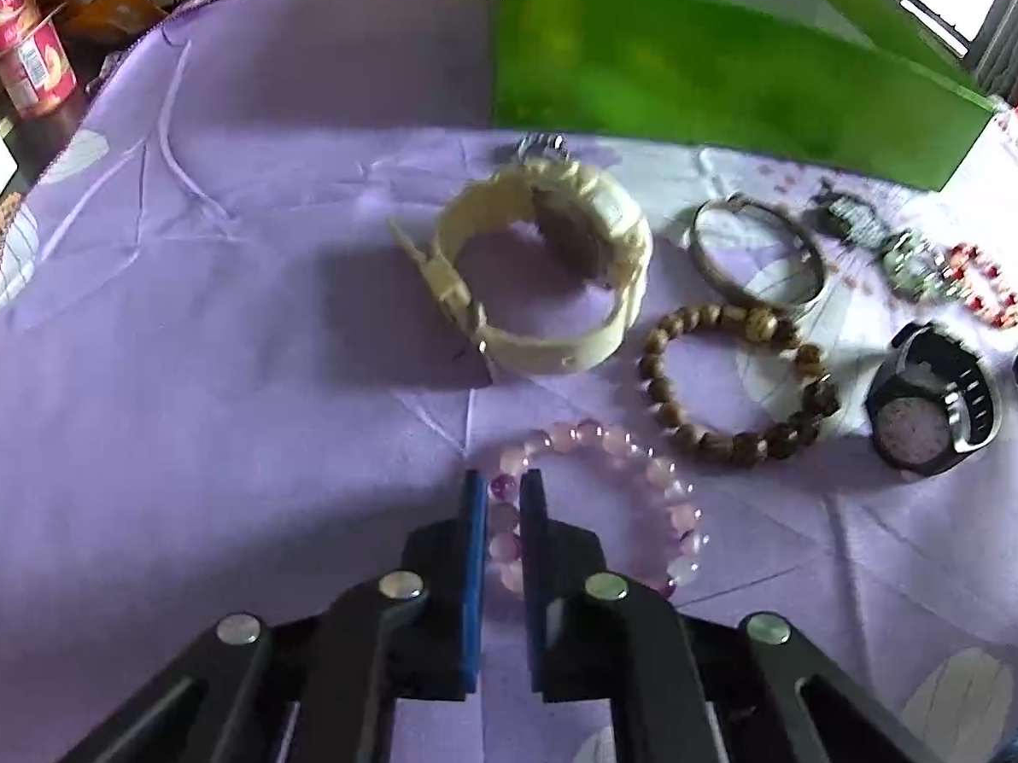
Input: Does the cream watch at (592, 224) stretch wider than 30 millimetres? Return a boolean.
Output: True
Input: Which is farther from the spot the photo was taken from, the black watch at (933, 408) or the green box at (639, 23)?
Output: The green box
